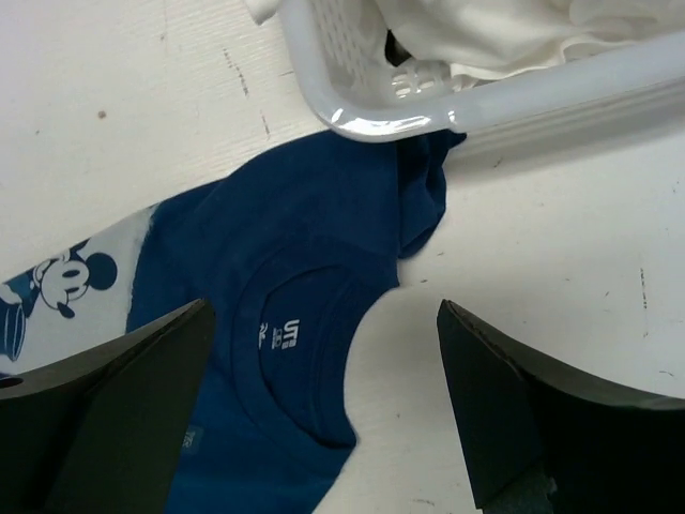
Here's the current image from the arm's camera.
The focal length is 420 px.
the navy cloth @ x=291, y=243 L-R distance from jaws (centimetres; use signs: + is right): -2.8
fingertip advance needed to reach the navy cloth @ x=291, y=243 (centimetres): 10.5
